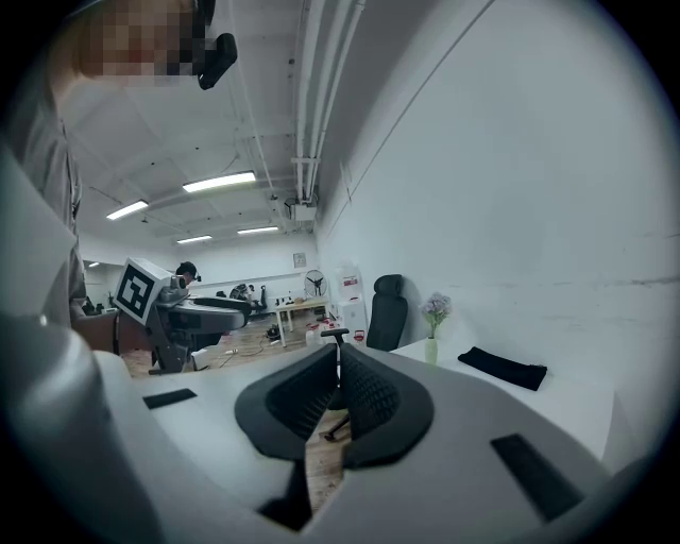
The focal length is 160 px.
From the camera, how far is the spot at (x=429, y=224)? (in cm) 81.7 cm
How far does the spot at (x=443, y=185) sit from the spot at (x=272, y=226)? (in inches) 188.3 in
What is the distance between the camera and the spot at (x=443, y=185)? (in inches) 26.3 in
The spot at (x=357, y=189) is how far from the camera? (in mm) 1707 mm
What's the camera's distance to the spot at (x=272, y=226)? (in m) 4.582 m
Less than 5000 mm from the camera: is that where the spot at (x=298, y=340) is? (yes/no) yes
